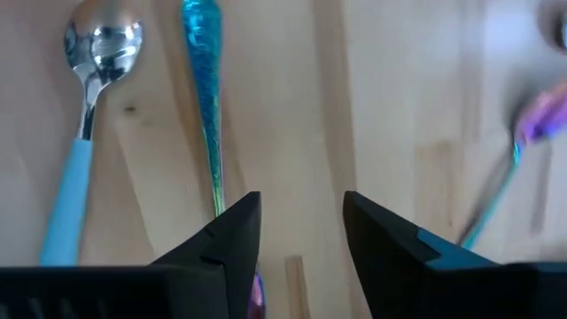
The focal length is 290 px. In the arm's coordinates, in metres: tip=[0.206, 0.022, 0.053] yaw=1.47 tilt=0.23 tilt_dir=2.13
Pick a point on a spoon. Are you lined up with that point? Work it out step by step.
Spoon: pixel (104, 30)
Going straight down, the gripper lands at: (279, 164)
Gap right in the picture ~ -0.084 m
Gap up in the picture ~ 0.070 m
Picture right, in the arm's axes = (cos(yaw), sin(yaw)) = (cos(1.47), sin(1.47)) = (0.101, 0.995)
Picture up, in the arm's axes = (-sin(yaw), cos(yaw)) = (-0.995, 0.101)
Move = gap right * picture right + gap up * picture up = -0.084 * (0.101, 0.995) + 0.070 * (-0.995, 0.101) = (-0.078, -0.077) m
Target = tip + move = (0.206, 0.022) + (-0.078, -0.077) = (0.128, -0.055) m
Length of the move = sqrt((-0.078)**2 + (-0.077)**2) = 0.110 m
Lined up (within 0.02 m)? 0.110 >= 0.02, so no
